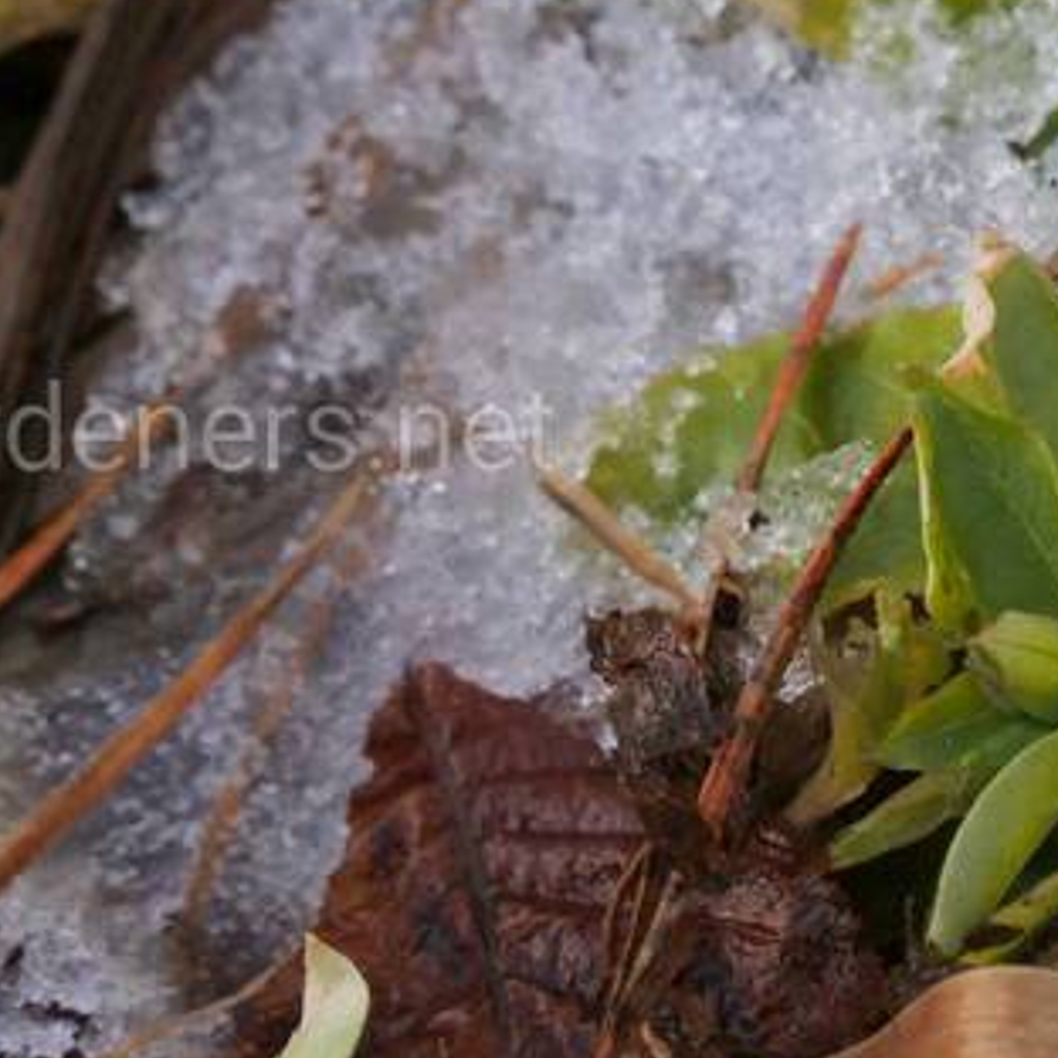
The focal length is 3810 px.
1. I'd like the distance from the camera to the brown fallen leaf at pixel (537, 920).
17.9 cm
